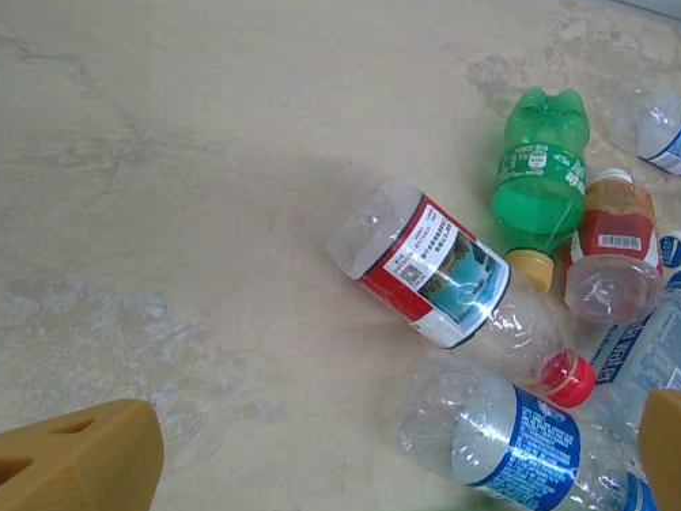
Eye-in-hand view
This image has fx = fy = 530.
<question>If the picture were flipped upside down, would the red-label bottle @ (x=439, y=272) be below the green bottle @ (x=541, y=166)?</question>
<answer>no</answer>
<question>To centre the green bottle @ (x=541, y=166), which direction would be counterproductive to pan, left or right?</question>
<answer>left</answer>
